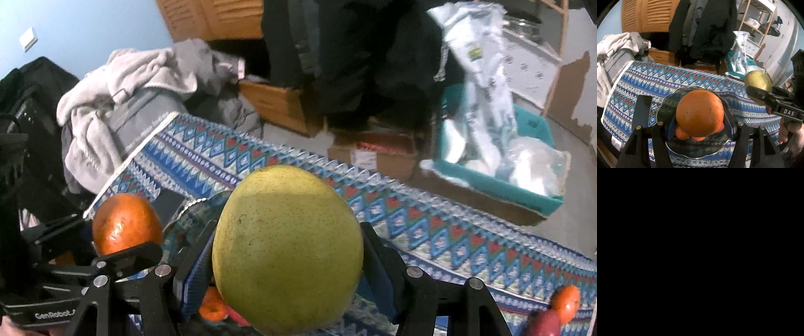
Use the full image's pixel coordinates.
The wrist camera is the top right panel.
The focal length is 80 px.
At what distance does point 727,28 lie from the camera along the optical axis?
401 millimetres

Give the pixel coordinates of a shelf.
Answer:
(759, 19)

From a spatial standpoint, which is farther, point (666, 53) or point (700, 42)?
point (666, 53)

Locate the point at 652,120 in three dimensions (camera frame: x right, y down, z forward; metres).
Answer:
(-0.167, 0.118, 0.228)

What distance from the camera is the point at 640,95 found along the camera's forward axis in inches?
10.10

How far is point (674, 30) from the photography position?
416 millimetres

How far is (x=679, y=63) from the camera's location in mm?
844

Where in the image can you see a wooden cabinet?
(648, 14)

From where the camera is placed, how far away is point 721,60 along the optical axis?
658 mm

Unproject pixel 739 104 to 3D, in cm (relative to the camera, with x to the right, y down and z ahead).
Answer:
(17.9, 7.8, 32.2)

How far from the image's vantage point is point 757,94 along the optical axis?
0.112 meters

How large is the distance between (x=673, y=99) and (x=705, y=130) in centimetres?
24.0

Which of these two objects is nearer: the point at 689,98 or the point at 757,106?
the point at 689,98

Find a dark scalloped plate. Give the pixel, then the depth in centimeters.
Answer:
[669, 103], 28.1 centimeters

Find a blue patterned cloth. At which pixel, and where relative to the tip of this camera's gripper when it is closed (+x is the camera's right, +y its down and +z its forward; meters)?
(655, 80), offset (-0.193, -0.065, 0.175)

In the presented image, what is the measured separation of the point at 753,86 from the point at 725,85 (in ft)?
0.770

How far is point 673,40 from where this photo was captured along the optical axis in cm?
46.7

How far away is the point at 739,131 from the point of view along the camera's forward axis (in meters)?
0.066

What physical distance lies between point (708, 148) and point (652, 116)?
224 mm

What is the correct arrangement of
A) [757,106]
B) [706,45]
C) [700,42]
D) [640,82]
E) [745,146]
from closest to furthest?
[745,146]
[640,82]
[757,106]
[700,42]
[706,45]

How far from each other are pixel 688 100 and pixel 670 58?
74.2 centimetres
